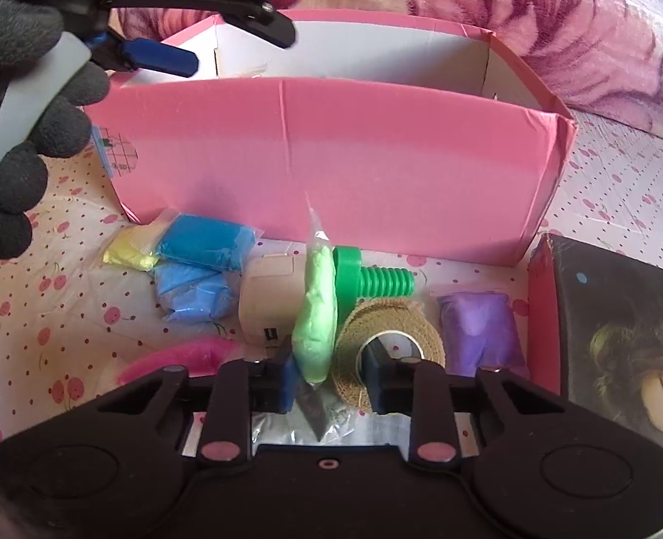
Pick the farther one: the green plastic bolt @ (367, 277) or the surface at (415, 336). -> green plastic bolt @ (367, 277)
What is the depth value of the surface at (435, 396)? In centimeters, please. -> 7.6
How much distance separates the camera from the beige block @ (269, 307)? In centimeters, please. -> 16.7
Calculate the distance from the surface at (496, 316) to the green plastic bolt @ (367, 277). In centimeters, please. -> 7.0
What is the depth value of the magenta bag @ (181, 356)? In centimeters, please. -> 16.3
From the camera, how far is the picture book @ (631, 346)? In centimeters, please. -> 13.2
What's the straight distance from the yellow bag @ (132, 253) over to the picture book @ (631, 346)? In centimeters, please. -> 27.9
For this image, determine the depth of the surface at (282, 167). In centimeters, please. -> 18.4
